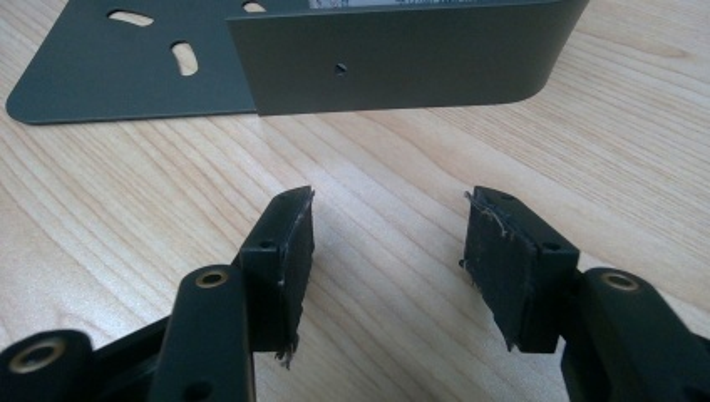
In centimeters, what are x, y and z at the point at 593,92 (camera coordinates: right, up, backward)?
(9.5, 4.3, -14.3)

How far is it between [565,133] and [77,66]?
0.200 m

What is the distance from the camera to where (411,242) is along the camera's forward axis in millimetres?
112

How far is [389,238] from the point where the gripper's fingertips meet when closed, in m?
0.006

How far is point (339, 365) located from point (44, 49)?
0.612ft

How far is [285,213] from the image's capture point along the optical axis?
0.079 metres

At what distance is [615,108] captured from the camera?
139 millimetres

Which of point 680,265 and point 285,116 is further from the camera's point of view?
point 285,116

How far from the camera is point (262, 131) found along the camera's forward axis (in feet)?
0.447

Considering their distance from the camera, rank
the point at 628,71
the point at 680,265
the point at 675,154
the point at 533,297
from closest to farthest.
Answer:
1. the point at 533,297
2. the point at 680,265
3. the point at 675,154
4. the point at 628,71

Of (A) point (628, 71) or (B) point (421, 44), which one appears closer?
(B) point (421, 44)

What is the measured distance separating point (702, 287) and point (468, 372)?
0.073 m

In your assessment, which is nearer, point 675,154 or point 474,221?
point 474,221

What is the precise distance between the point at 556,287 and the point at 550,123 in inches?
3.54

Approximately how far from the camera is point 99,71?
6.04 inches

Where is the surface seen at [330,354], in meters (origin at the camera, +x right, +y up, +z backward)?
(-0.006, -0.041, -0.096)

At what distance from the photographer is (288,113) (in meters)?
0.139

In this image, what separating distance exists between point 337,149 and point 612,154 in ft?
0.319

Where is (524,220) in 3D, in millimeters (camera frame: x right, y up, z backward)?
(35, -4, -75)

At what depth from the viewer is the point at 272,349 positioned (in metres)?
0.069

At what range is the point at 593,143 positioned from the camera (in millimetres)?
130

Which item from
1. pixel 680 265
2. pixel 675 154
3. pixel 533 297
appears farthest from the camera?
pixel 675 154

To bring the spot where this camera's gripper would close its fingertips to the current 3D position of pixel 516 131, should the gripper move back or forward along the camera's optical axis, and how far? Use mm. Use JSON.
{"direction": "forward", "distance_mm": 21}

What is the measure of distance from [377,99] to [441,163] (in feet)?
0.111

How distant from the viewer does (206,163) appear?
0.129m

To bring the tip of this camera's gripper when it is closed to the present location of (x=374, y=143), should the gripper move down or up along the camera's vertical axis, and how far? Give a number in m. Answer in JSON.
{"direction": "up", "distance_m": 0.027}

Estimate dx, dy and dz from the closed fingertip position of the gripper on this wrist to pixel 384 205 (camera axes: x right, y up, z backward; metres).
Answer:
(0.001, 0.005, -0.007)
